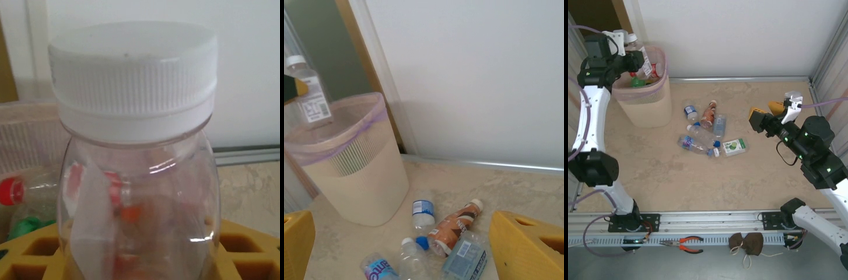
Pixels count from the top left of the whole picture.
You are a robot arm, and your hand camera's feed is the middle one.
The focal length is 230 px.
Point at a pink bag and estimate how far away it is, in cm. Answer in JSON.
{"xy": [340, 125], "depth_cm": 74.5}
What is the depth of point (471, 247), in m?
0.44
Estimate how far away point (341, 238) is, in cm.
64.7
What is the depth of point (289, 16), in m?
0.81
